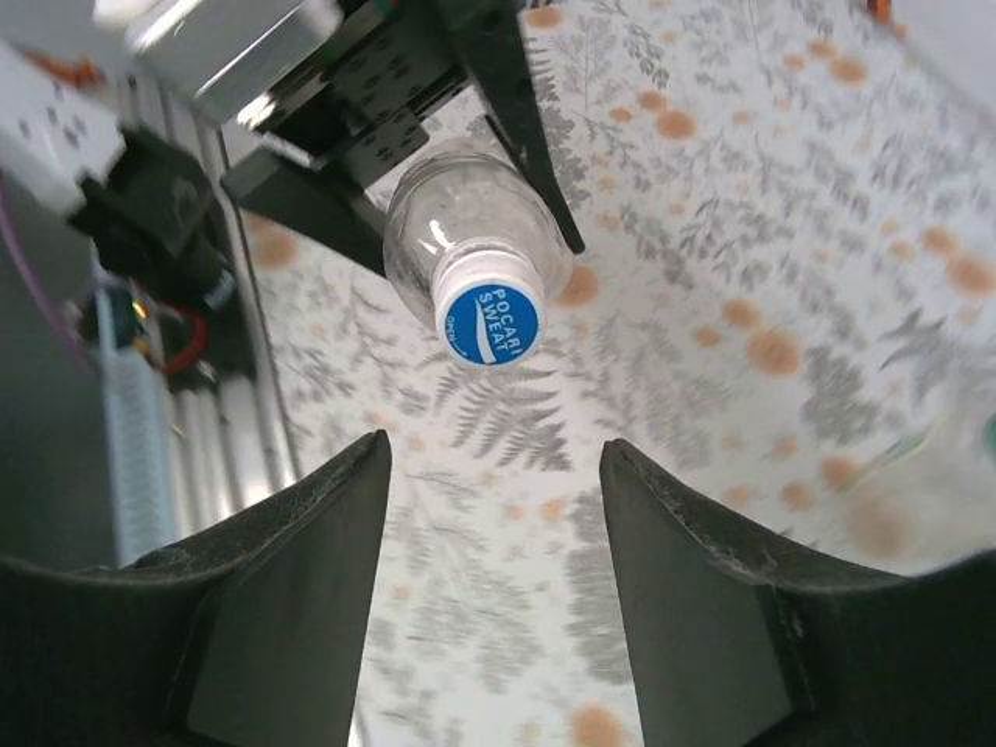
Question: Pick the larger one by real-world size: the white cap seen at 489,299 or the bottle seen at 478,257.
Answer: The bottle.

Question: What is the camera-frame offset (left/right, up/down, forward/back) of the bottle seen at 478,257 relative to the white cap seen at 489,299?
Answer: Left 0.3 cm; up 1.3 cm; forward 0.6 cm.

